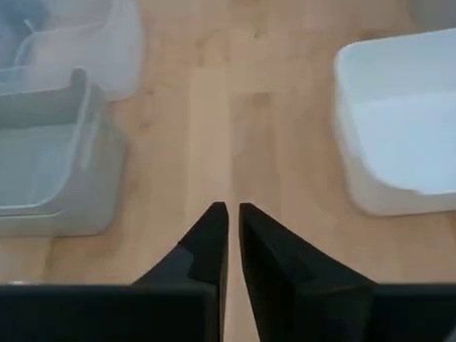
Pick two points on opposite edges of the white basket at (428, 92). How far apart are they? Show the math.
Physical span ~ 14.9 cm
Edge pixels: (424, 33), (439, 210)
Span in the image = sqrt((439 - 424)**2 + (210 - 33)**2) = 178 px
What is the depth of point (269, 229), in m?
0.083
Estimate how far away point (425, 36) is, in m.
0.272
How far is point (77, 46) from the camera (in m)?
0.467
